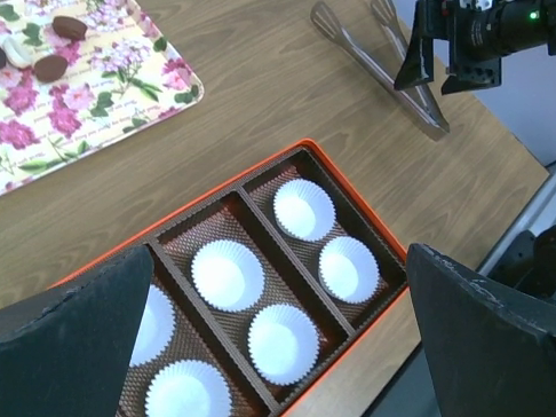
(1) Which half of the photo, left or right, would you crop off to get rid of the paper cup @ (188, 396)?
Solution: left
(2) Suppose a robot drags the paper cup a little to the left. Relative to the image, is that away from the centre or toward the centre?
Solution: away from the centre
